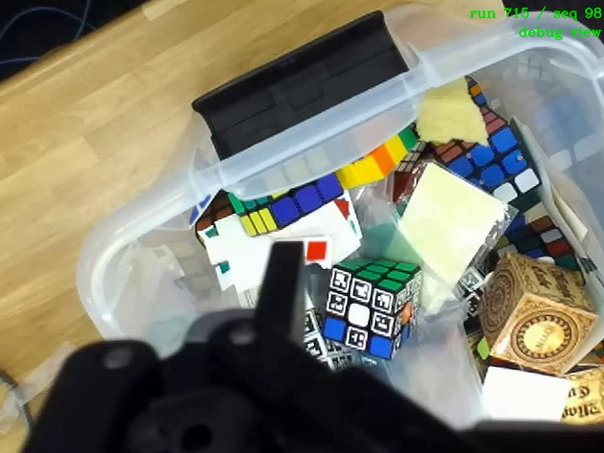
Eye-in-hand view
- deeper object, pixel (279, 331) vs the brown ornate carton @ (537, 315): the brown ornate carton @ (537, 315)
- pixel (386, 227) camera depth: 0.59 m
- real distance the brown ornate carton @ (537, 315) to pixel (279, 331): 0.46 m
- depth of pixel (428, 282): 0.58 m
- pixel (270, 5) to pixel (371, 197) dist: 0.18 m
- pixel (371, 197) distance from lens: 0.58 m
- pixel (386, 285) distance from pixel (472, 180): 0.11 m
